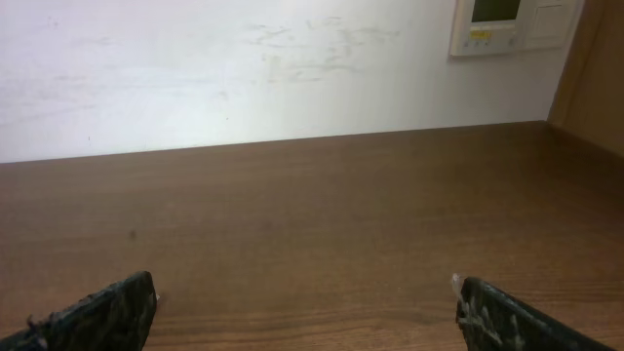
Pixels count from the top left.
(1) Please report the distance between the lens and pixel (x=261, y=79). Report lengths in centimetres.
Solution: about 57.1 cm
(2) Can you tell how far pixel (x=181, y=56) is from the camera in centimetres?
Solution: about 53.9 cm
(3) Give me the range from the camera to pixel (x=348, y=282). Report lengths in centimetres.
Solution: about 31.4 cm
(4) In this image, which is closer: pixel (x=387, y=177) or pixel (x=239, y=99)?
Solution: pixel (x=387, y=177)
(5) What's the z-distance of pixel (x=98, y=74) from the camera in centimetres?
Solution: about 54.0 cm
(6) Give the 3D distance separating pixel (x=387, y=177) and pixel (x=98, y=74). Report lengths in centimetres.
Solution: about 51.7 cm
(7) From the viewpoint of this shot, is pixel (x=385, y=31) under 90 cm away?
Solution: yes
